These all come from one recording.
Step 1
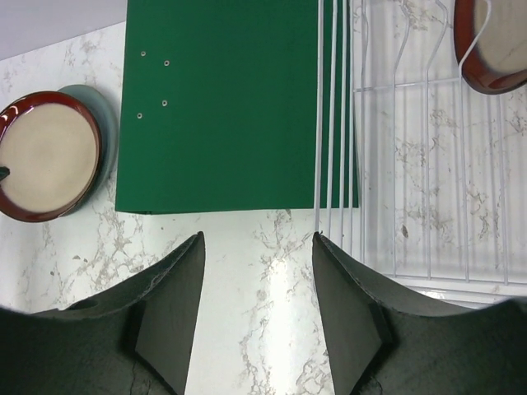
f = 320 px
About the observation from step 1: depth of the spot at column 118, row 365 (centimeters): 6
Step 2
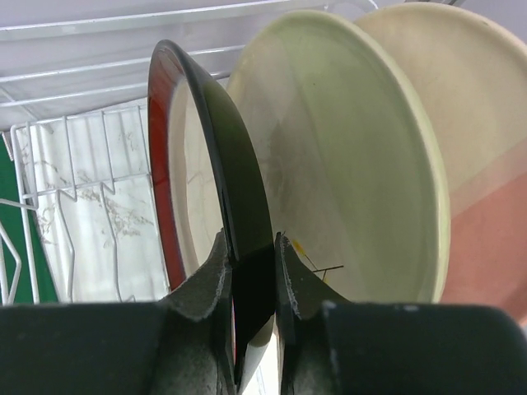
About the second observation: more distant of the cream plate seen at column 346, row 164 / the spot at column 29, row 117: spot at column 29, row 117
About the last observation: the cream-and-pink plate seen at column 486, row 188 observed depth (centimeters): 15
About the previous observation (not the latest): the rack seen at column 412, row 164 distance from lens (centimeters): 33
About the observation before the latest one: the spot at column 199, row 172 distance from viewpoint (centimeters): 37
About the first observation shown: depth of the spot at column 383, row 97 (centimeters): 35
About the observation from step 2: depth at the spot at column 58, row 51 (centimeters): 21
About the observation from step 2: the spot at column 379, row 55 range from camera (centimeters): 13
